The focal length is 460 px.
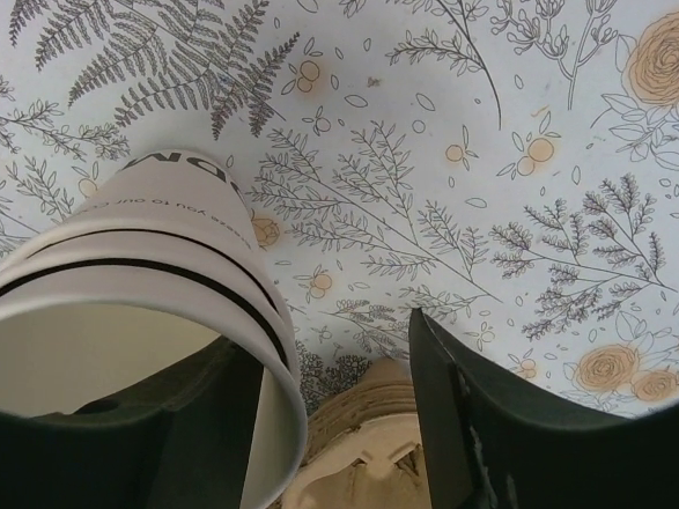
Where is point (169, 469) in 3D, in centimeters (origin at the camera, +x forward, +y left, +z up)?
(6.5, 2.5, -3.1)

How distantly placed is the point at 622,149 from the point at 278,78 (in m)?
0.170

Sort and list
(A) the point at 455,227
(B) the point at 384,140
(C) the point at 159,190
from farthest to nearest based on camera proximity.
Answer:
(A) the point at 455,227
(B) the point at 384,140
(C) the point at 159,190

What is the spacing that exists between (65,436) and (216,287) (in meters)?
0.064

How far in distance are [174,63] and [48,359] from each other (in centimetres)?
13.8

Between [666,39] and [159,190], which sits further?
[666,39]

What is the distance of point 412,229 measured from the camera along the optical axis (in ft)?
0.788

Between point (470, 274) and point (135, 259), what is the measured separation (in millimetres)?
193

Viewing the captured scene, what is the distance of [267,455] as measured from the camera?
5.42 inches

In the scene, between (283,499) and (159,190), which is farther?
(283,499)

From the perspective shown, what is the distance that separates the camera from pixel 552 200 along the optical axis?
23.3 cm

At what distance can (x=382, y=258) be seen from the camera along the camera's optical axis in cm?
24.8

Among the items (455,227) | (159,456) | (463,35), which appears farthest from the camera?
(455,227)

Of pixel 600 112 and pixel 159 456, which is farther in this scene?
pixel 600 112

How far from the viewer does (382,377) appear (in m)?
0.255

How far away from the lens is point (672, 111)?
213 mm

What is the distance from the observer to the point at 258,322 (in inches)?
4.33

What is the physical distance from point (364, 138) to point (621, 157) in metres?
0.128

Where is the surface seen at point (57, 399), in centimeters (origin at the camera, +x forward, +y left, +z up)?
(12.5, 7.9, -4.1)

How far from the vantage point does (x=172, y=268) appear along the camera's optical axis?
0.103 metres

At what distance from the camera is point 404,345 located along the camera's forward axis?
275 millimetres

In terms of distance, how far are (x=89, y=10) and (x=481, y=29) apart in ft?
0.549

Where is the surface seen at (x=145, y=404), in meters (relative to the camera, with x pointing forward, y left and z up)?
(0.076, 0.033, -0.025)
